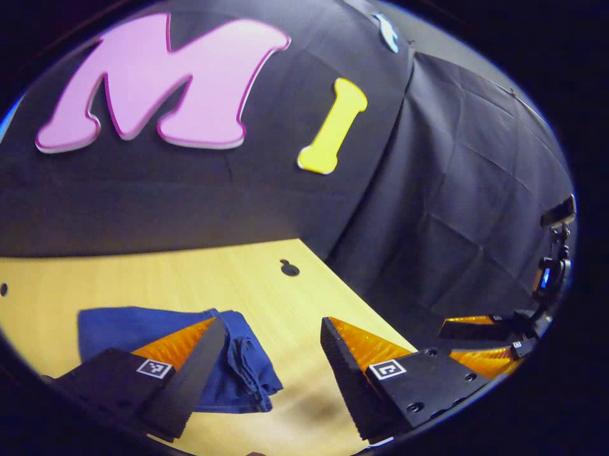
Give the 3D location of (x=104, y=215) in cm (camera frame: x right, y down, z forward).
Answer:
(-35.2, -2.9, 22.8)

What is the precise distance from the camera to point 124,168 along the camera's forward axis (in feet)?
0.69

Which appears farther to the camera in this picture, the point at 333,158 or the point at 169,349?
the point at 333,158

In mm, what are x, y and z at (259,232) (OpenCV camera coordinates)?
(-119, 14, 533)

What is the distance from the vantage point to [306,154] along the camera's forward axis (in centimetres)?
42.5

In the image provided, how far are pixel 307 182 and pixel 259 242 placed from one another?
0.24 metres

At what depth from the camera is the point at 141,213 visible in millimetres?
285

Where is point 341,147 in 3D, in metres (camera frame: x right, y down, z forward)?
(0.101, -0.233, 0.477)

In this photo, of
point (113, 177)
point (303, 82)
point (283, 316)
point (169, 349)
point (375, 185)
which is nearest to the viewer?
point (169, 349)

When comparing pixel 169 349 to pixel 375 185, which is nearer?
pixel 169 349

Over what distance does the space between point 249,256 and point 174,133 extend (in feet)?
1.35

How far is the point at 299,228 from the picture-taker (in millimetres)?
615

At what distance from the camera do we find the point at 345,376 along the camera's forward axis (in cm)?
7.9

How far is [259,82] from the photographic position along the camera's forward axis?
0.25 m

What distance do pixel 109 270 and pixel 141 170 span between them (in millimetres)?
292

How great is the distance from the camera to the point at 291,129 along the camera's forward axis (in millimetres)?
357

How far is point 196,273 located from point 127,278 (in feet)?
0.57

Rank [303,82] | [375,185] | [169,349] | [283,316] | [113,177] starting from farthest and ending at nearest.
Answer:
[375,185], [283,316], [303,82], [113,177], [169,349]

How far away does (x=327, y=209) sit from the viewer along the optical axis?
615mm

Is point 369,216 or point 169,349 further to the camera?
point 369,216

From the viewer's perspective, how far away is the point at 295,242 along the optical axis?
26.16 inches

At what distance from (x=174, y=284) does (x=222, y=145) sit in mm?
349

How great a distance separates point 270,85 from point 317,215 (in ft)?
1.41
